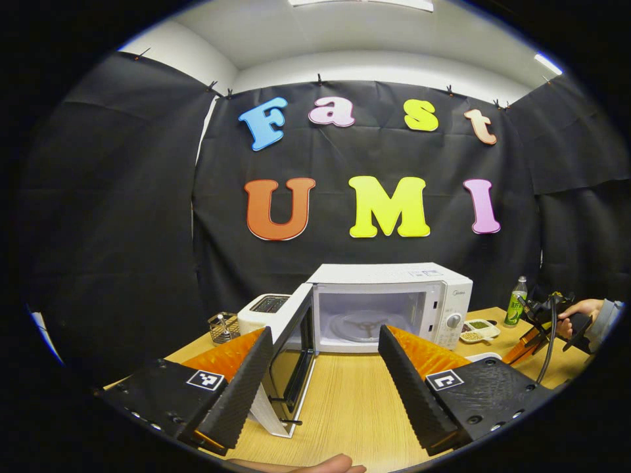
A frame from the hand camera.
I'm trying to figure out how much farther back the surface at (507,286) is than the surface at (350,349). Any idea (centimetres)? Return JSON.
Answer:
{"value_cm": 21.0}
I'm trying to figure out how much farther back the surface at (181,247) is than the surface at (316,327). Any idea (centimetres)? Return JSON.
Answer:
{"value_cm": 32.1}
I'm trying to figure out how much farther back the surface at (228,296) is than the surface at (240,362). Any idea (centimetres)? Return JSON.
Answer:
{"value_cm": 77.4}
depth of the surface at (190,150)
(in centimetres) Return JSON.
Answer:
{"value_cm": 79.2}
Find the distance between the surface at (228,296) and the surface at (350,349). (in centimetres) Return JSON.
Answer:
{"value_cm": 62.7}
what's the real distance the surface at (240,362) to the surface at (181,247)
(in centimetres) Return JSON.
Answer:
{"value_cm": 86.9}
